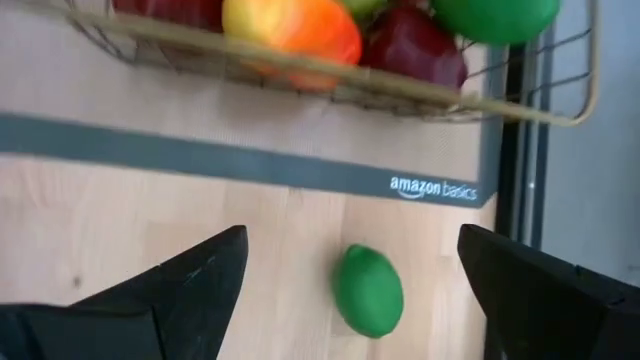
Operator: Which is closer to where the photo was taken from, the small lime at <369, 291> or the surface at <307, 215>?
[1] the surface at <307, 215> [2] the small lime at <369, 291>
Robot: [2] the small lime at <369, 291>
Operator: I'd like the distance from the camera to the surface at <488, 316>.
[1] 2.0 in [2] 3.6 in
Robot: [2] 3.6 in
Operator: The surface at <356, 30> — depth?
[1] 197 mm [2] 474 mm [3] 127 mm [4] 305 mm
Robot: [1] 197 mm
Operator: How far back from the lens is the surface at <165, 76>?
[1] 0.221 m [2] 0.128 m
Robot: [1] 0.221 m
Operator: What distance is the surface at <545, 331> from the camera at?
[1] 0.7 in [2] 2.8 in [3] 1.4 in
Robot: [2] 2.8 in
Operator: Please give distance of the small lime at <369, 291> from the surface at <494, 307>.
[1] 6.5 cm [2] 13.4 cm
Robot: [2] 13.4 cm
